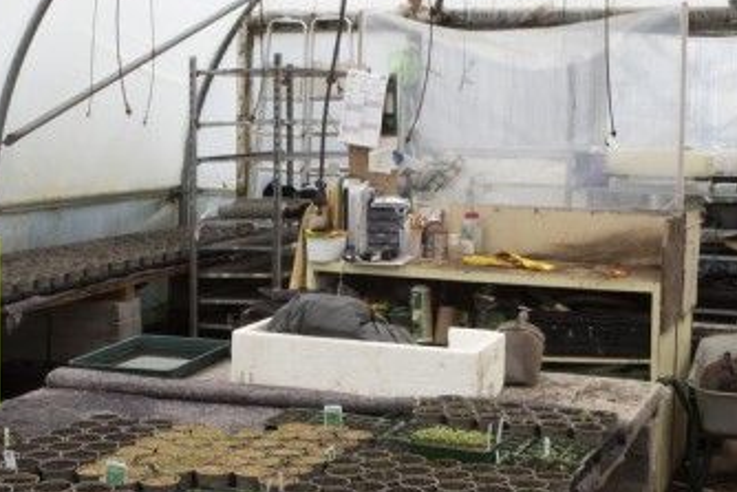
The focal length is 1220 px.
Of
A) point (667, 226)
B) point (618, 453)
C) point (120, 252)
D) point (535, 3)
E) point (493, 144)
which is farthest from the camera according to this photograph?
point (535, 3)

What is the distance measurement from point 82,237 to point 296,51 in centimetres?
268

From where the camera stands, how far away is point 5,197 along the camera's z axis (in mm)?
8092

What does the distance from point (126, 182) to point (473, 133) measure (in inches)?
162

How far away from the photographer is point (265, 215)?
8881mm

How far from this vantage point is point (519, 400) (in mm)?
3757

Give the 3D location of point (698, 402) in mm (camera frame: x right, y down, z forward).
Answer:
(1476, 699, 5497)

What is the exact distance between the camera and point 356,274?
224 inches

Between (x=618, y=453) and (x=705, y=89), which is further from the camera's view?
(x=705, y=89)

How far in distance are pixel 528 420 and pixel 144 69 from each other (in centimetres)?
642

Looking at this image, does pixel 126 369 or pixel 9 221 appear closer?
pixel 126 369

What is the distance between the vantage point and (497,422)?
332cm

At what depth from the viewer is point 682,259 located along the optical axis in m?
5.57

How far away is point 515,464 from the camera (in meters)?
3.07

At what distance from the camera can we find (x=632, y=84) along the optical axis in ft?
19.6

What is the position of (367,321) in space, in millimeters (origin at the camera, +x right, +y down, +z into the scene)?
(-5, 247, 4044)

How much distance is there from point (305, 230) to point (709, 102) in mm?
3730

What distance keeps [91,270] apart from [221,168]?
360 centimetres

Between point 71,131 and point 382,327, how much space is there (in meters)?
5.17

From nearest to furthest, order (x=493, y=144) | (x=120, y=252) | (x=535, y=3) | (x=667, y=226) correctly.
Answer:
1. (x=667, y=226)
2. (x=493, y=144)
3. (x=120, y=252)
4. (x=535, y=3)

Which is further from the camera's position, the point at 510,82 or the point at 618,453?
the point at 510,82

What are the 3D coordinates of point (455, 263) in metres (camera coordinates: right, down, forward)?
(0.40, 0.08, 5.58)

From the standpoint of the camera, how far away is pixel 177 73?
9719 millimetres
